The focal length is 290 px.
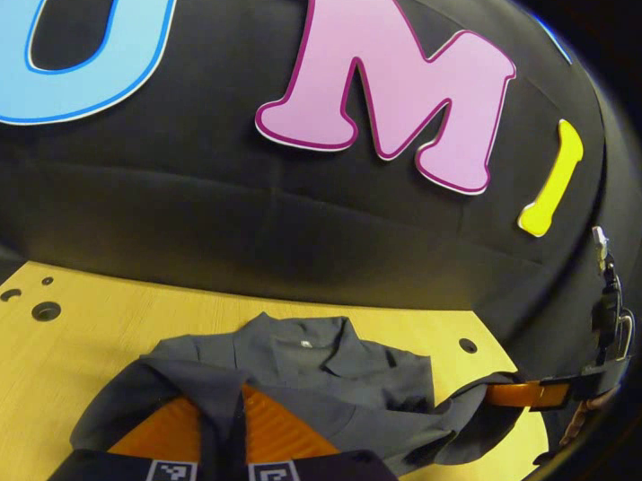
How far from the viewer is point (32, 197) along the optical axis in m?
0.252

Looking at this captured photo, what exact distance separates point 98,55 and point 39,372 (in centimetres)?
45.6

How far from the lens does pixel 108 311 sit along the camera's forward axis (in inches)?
13.54

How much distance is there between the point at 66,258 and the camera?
0.345 metres

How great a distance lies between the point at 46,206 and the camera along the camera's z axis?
0.269 meters

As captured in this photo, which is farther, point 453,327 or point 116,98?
point 453,327

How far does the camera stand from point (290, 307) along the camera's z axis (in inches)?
20.20

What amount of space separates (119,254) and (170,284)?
0.354 feet

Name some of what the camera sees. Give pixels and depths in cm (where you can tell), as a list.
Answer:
- wooden table (2, 387): 13.5 cm
- clip (602, 238)
- dark grey collared shirt (334, 378): 37.9 cm

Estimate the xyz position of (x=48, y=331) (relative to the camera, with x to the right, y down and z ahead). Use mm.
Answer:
(-383, 152, 254)

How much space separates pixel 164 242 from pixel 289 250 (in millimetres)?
185

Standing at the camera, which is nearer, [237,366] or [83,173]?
[83,173]

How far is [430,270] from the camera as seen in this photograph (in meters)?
0.518

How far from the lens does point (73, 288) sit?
35.3 centimetres

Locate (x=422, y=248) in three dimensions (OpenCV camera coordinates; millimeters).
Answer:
(175, 12, 471)

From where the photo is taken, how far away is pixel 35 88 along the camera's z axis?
0.162m

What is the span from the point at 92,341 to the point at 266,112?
0.411 meters

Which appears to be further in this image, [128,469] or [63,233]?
[63,233]
